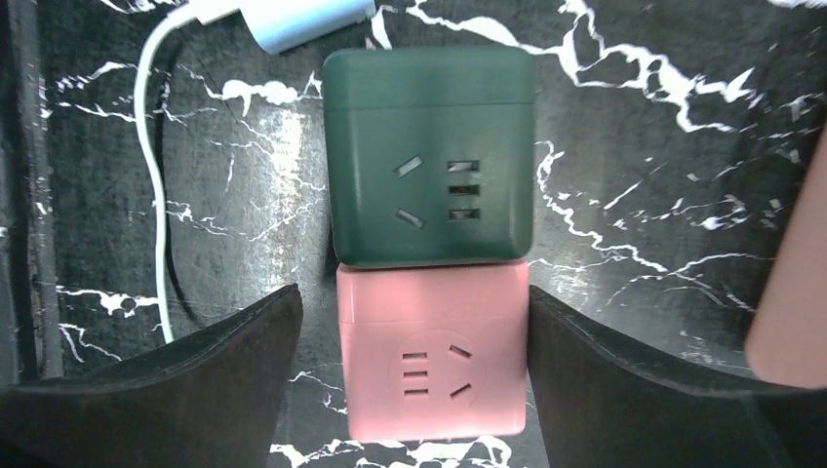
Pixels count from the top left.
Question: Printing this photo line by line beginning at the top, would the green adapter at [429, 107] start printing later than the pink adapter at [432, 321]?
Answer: no

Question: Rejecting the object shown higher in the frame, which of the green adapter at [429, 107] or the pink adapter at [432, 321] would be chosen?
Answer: the pink adapter

